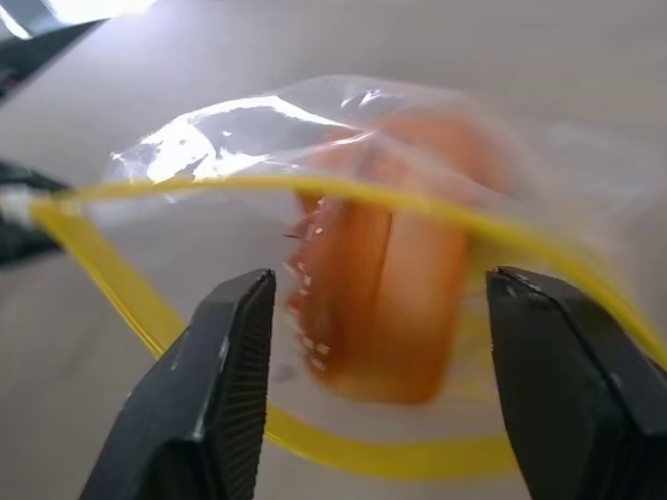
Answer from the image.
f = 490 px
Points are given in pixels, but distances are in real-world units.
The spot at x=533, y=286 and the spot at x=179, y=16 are 51.7 cm apart.
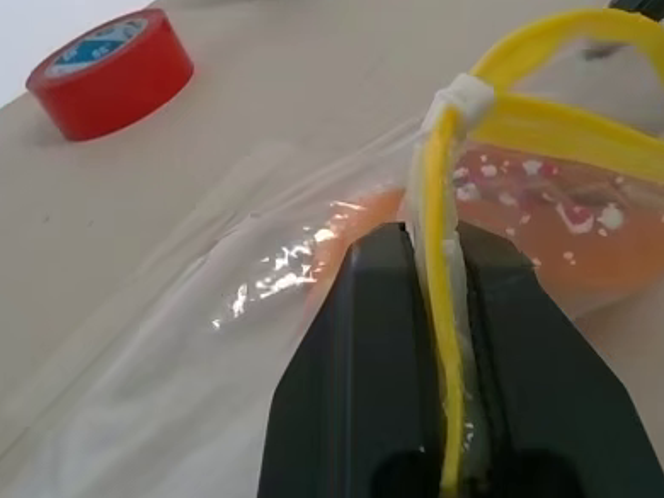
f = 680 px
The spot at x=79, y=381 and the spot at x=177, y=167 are 14.7 cm apart.
